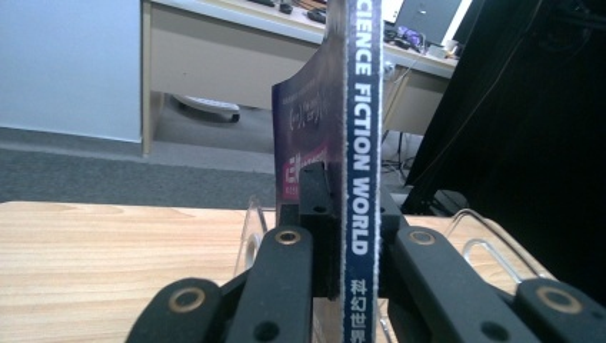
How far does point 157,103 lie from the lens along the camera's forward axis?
5.392ft

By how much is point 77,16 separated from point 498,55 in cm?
164.9

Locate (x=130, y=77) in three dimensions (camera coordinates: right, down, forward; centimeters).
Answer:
(-73.0, -39.7, 130.3)

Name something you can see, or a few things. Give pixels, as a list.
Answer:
- organizer [493,243]

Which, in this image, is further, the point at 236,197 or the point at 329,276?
the point at 236,197

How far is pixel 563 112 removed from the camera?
3.965 feet

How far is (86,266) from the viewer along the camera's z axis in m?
0.31

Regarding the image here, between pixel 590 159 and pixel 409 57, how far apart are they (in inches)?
32.28

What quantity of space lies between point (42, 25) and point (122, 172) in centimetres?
61.5

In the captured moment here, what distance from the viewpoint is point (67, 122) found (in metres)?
1.35

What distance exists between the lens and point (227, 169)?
5.296ft

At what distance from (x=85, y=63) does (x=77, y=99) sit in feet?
0.55

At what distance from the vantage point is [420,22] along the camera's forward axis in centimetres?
284.7

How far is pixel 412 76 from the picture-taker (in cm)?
156.8

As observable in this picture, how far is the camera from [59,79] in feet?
4.09

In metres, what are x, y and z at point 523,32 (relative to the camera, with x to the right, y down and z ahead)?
(0.843, -0.534, 1.176)

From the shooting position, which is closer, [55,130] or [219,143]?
[55,130]

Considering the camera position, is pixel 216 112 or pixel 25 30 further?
pixel 216 112
